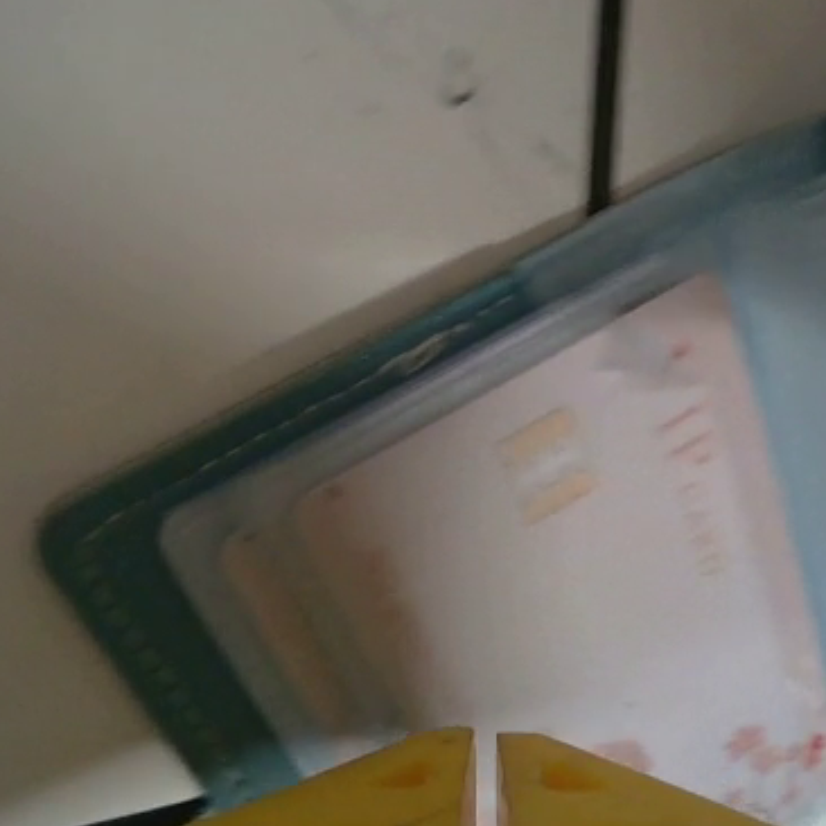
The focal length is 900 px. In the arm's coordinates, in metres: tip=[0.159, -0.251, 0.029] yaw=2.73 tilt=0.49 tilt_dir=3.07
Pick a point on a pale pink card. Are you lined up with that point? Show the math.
Pale pink card: pixel (626, 556)
Where the gripper would land: (441, 714)
Error right in the image ≈ 0.025 m
Error up in the image ≈ 0.014 m
Image right, in the arm's axes = (cos(yaw), sin(yaw)) = (cos(2.73), sin(2.73)) = (-0.916, 0.400)
Image up, in the arm's axes = (-sin(yaw), cos(yaw)) = (-0.400, -0.916)
Move = error right × image right + error up × image up = 0.025 × (-0.916, 0.400) + 0.014 × (-0.400, -0.916) = (-0.029, -0.003) m
Target = tip + move = (0.159, -0.251) + (-0.029, -0.003) = (0.130, -0.254) m
Length of the move = √((-0.029)² + (-0.003)²) = 0.029 m
Lined up (within 0.02 m)? 0.029 ≥ 0.02, so no
